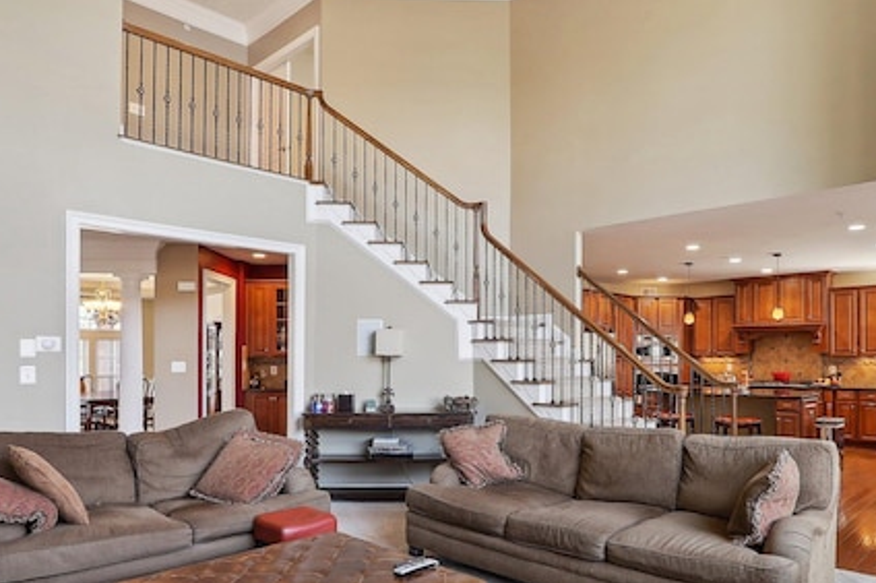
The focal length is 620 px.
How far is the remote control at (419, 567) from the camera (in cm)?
250.0
